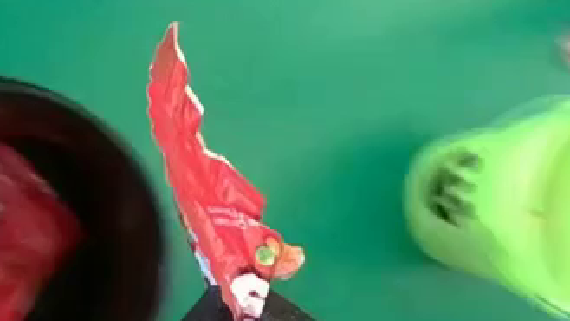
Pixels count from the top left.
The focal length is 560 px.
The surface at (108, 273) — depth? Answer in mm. The camera is 283 mm from the surface at (108, 273).
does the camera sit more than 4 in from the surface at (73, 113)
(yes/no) Yes.
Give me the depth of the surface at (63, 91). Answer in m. About 0.332 m from the camera.
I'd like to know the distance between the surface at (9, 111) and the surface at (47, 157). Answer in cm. Just about 5.3 cm.
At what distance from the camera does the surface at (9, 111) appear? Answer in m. 0.242 m.
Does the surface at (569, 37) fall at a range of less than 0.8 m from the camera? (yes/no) Yes.
